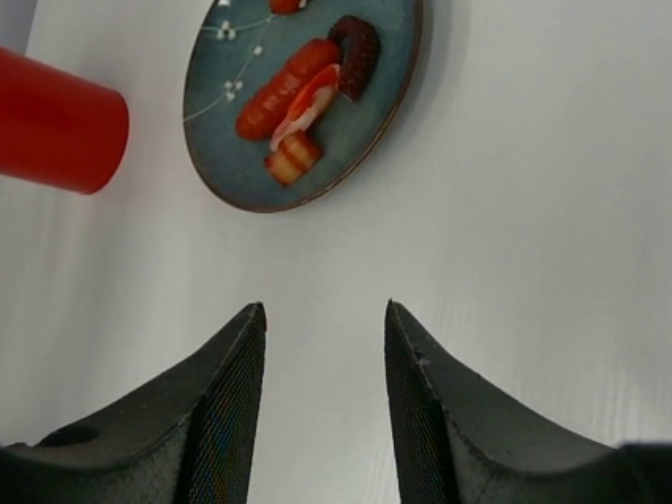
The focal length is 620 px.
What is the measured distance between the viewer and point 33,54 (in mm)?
706

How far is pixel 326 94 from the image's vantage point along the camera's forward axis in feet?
1.268

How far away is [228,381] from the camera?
0.314 feet

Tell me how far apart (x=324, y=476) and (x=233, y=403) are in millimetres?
299

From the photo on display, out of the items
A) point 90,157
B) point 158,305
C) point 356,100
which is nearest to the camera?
point 356,100

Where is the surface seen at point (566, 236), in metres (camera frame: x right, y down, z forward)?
(0.115, -0.008, 0.307)

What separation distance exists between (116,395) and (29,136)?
0.733 ft

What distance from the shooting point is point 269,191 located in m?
0.411

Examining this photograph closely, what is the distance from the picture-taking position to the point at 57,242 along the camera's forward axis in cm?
61.0

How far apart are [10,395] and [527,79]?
1.869ft

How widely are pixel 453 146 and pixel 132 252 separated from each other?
30.6 centimetres

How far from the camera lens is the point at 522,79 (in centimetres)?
33.2

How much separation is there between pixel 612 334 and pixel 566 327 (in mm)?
21

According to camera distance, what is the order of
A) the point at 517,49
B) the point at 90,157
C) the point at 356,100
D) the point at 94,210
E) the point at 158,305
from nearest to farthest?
the point at 517,49
the point at 356,100
the point at 158,305
the point at 90,157
the point at 94,210

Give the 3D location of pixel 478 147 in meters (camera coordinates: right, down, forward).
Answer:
(0.079, -0.058, 0.343)

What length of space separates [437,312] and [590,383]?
8.8cm

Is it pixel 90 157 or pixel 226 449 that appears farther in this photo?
pixel 90 157

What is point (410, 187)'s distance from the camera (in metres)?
0.367

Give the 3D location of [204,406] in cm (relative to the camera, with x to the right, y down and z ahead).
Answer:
(-1.8, 2.1, 8.5)

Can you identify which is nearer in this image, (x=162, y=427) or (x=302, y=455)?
(x=162, y=427)

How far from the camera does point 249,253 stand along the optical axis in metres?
0.442

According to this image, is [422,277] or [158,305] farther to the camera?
[158,305]

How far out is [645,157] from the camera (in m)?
0.289
